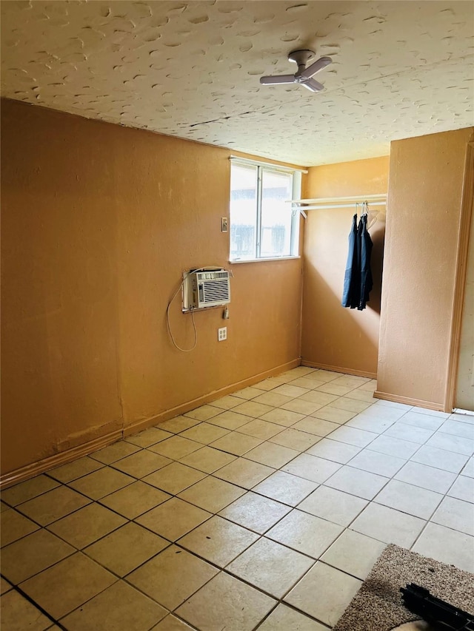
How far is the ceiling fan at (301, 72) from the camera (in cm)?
190.4
